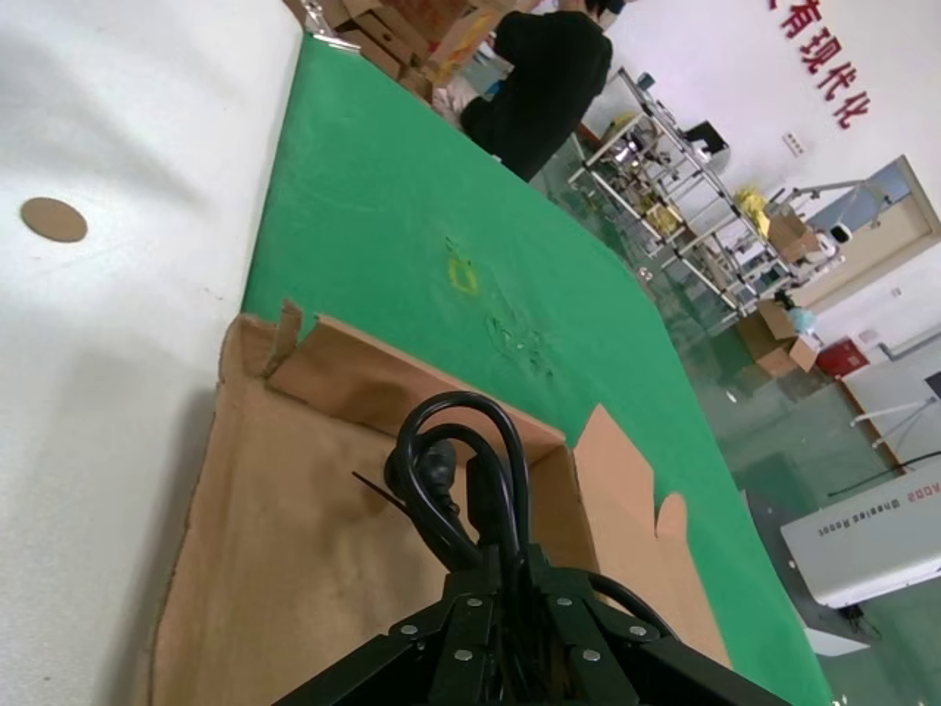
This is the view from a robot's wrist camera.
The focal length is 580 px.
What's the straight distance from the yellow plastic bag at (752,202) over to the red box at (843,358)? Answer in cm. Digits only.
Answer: 279.6
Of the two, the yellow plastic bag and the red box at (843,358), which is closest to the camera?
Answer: yellow plastic bag
